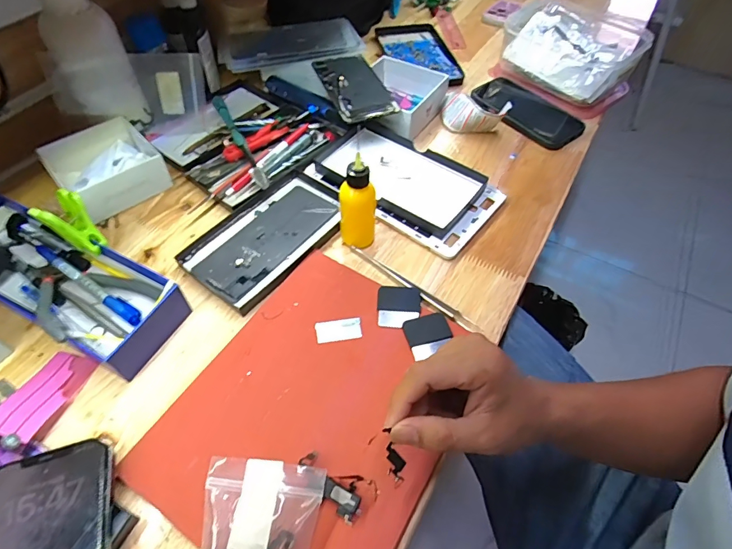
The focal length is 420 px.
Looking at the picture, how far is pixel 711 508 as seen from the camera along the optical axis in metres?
0.266

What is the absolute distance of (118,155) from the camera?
482mm

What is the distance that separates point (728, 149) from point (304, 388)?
1742mm

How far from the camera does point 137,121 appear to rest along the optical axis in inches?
19.67

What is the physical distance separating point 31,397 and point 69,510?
0.112 metres

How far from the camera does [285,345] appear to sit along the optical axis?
366 mm

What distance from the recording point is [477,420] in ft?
0.910

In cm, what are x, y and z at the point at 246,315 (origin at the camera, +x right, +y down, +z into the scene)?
(-11.0, 3.8, 38.4)

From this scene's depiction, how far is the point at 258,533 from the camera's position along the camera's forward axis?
10.17 inches

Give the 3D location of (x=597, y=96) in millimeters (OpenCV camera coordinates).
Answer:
(302, -233, 564)

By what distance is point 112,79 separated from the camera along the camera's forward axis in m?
0.461

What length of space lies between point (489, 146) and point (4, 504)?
0.574 metres

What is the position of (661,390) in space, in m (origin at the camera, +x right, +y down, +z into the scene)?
(0.250, 0.099, 0.370)

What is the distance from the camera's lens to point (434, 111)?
1.834ft

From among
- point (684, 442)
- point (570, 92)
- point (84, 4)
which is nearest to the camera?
point (684, 442)

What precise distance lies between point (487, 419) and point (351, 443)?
0.102 meters

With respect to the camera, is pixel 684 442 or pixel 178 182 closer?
pixel 684 442

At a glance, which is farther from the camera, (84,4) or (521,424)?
(84,4)

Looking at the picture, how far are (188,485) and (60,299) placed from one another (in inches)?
8.60

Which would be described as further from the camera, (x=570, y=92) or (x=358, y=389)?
(x=570, y=92)

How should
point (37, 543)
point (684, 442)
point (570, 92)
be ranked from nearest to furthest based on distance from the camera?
1. point (37, 543)
2. point (684, 442)
3. point (570, 92)

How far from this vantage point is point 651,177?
5.096 ft

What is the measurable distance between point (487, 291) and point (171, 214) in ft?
1.135
